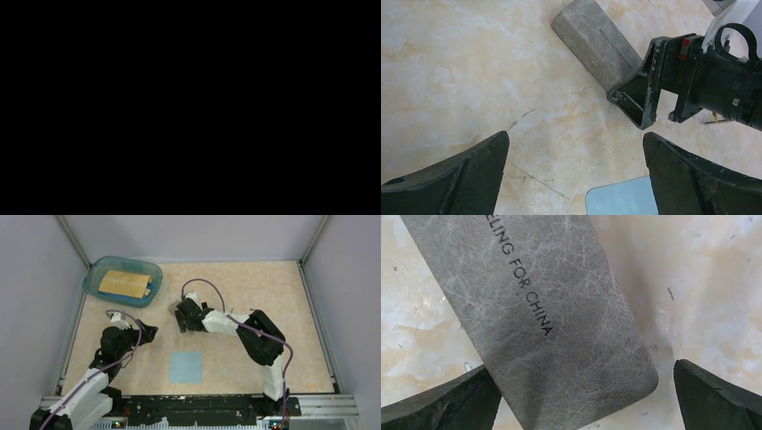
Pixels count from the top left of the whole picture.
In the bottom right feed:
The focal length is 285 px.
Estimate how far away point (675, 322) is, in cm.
15.5
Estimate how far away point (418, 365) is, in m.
0.150
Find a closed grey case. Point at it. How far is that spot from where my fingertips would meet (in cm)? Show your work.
Where the fingertips would meet: pixel (589, 365), depth ≈ 14.9 cm
Closed grey case: pixel (546, 295), depth ≈ 11.4 cm
Forward = object depth - fingertip depth = 11.4 - 14.9 = -3.5 cm
Right of the fingertips ≈ -1.6 cm
Down from the fingertips ≈ -3.3 cm
Distance = √(forward² + right² + down²) = √((-3.5)² + (-1.6)² + (-3.3)²) = 5.1 cm
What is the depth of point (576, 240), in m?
0.111
